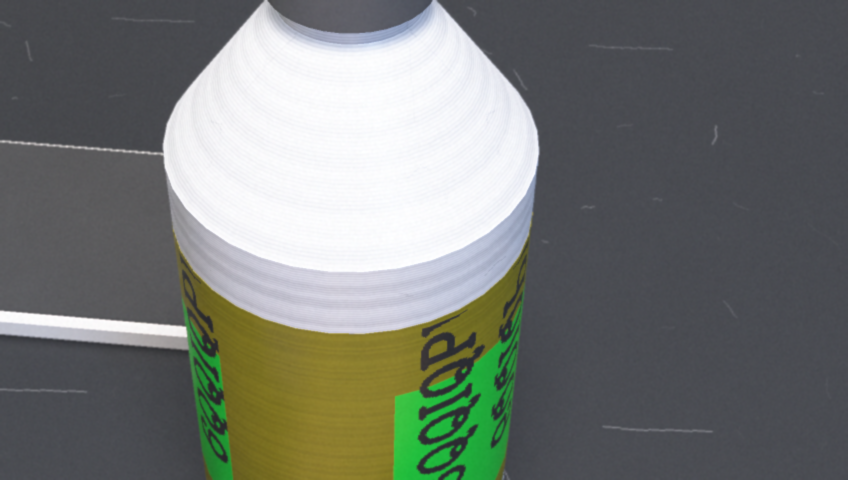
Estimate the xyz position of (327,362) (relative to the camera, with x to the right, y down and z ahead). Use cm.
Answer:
(-1.7, 2.2, 26.2)

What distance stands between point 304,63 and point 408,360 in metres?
0.059

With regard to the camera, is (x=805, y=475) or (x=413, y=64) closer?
(x=413, y=64)

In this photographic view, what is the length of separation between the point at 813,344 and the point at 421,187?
17.6 centimetres

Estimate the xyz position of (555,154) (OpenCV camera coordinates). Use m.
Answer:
(0.040, -0.026, 0.436)

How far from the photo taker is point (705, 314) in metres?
0.391

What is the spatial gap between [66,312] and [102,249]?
0.024 m

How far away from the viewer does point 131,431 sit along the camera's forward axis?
0.358m

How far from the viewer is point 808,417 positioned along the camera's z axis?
366 millimetres

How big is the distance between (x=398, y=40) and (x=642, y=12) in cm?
26.3

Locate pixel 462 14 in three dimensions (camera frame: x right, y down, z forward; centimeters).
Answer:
(1.3, -7.5, 48.5)

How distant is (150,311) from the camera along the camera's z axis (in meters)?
0.375

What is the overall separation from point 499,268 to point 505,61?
21.3 cm

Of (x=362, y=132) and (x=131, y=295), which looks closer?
(x=362, y=132)

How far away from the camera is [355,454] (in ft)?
0.924

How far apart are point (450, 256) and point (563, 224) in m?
0.168

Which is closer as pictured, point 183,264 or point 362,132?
point 362,132

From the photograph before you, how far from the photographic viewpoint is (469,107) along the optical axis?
0.252m

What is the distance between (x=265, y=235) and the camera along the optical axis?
0.247 m

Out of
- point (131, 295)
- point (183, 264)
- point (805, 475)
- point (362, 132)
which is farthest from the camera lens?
point (131, 295)

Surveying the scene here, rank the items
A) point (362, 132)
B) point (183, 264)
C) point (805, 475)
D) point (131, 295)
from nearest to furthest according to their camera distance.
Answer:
point (362, 132)
point (183, 264)
point (805, 475)
point (131, 295)

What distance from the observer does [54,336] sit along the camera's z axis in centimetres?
37.6

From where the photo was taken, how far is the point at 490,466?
312mm
